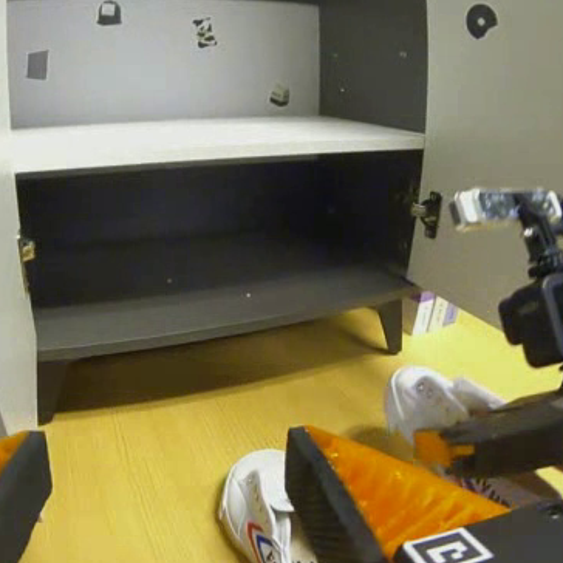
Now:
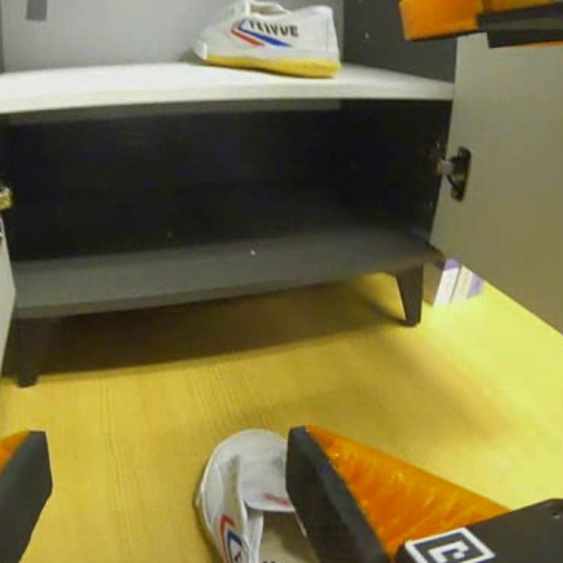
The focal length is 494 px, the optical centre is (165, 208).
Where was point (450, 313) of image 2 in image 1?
[429, 340]
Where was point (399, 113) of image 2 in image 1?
[375, 164]
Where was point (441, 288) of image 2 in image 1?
[419, 318]
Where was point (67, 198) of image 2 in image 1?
[73, 252]
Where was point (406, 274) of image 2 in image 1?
[386, 308]
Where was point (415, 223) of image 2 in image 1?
[392, 261]
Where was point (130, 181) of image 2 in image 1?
[126, 230]
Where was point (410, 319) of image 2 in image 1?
[392, 348]
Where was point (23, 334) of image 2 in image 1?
[43, 375]
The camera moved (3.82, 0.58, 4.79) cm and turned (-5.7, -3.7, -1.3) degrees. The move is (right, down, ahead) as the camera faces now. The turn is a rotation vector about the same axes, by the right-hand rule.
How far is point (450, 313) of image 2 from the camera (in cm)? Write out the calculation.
In image 1: (429, 340)
Lens distortion: too large to triangulate
Depth ≈ 57.7 cm
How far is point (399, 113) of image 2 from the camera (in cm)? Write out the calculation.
In image 1: (375, 164)
Lens distortion: too large to triangulate
Depth ≈ 55.8 cm
